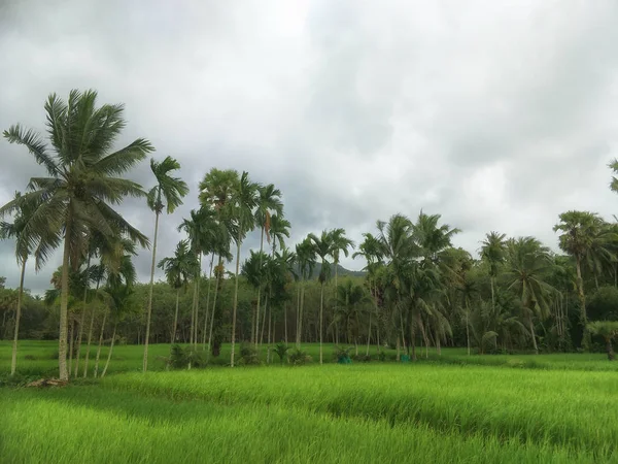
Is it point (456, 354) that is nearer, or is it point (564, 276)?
point (456, 354)

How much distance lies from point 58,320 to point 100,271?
20.3 meters

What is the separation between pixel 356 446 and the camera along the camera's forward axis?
571 cm

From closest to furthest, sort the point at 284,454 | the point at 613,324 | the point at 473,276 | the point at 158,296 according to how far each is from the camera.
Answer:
1. the point at 284,454
2. the point at 613,324
3. the point at 473,276
4. the point at 158,296

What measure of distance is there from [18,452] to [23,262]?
15.8m

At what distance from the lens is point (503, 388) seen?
11.7 meters

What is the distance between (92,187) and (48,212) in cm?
219

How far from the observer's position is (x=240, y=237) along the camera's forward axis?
2469 cm

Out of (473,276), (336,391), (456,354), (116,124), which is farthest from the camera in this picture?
(473,276)

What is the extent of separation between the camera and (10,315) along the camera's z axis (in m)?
61.3

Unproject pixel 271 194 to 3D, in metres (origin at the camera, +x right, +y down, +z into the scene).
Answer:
(-2.39, -2.39, 26.86)

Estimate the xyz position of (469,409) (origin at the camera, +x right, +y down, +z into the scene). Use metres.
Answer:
(3.04, 3.37, 8.02)

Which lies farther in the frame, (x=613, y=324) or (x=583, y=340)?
(x=583, y=340)

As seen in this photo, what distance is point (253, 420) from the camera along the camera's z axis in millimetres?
7156

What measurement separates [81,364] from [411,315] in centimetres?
2281

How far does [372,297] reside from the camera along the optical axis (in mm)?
35406

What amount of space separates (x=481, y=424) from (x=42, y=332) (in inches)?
2033

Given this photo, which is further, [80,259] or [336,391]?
[80,259]

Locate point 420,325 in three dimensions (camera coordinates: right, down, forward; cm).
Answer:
(842, 702, 3184)

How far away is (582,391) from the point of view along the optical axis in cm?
1133

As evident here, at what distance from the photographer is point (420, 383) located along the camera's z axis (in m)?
12.5

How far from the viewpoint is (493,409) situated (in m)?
7.71

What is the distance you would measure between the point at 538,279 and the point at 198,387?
121 feet
